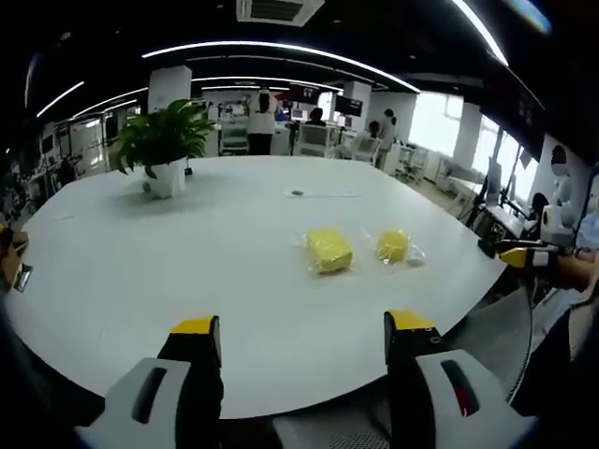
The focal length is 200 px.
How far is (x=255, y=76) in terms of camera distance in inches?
194.85

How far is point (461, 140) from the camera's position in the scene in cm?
342.2

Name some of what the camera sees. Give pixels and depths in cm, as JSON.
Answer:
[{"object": "white table", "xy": [140, 271], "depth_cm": 29.6}, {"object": "plant", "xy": [165, 140], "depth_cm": 44.8}]

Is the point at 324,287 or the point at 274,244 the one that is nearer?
the point at 324,287

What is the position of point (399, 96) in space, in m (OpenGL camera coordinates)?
(3.082, 4.091, -4.810)

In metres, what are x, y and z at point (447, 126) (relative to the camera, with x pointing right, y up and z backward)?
(3.822, 2.582, -3.694)

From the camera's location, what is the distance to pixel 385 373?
0.207 m

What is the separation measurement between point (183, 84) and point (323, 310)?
20.024ft

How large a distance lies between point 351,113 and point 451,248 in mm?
3727

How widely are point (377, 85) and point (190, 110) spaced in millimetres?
7098

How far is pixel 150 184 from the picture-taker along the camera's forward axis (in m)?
0.525

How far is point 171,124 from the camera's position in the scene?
0.441 m

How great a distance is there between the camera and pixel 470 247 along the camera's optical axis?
0.530m

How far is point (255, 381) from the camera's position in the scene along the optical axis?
0.622 feet

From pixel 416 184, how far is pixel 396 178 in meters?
0.518

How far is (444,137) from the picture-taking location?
3.897 m

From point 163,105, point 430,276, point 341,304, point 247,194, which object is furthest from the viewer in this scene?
point 163,105

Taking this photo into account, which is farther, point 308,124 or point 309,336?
point 308,124
